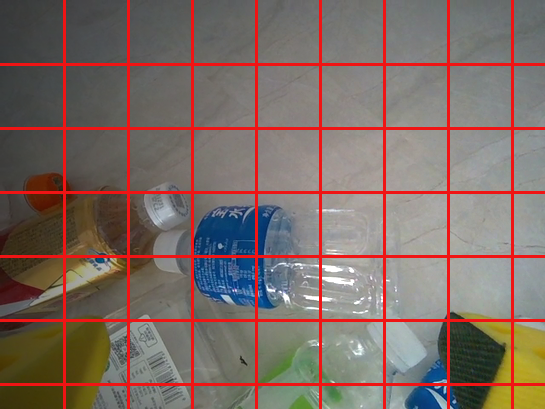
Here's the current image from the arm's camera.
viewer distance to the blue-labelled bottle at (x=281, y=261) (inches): 7.3
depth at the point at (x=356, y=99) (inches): 9.6
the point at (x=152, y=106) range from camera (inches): 11.0
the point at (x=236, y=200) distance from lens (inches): 10.1
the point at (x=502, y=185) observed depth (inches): 8.6
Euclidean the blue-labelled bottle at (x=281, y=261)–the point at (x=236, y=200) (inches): 3.4
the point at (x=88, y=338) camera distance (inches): 3.3
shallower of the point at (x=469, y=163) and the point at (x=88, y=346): point at (x=88, y=346)
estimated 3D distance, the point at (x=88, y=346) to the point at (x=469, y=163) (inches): 9.3
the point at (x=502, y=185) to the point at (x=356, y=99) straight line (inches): 4.5
